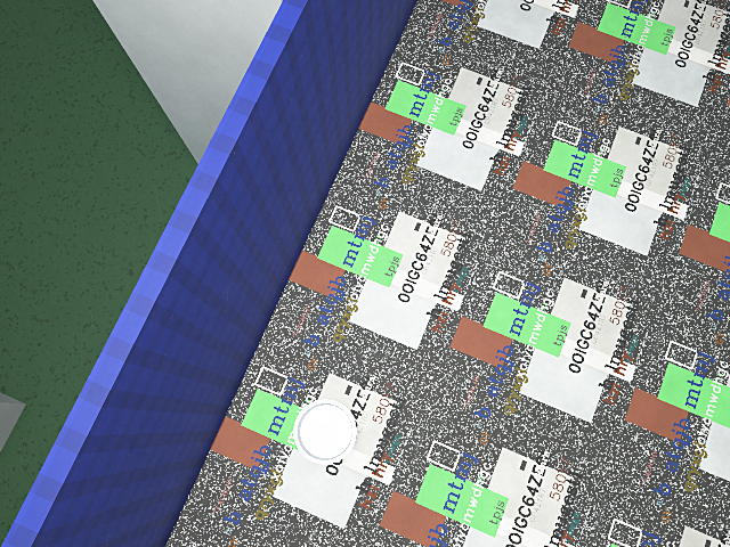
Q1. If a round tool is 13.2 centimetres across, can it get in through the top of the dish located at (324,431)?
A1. No

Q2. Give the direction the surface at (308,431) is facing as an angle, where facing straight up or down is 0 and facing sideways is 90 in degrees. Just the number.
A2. 0

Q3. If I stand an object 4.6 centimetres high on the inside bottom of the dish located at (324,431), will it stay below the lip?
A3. No

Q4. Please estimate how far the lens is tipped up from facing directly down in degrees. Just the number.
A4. 13

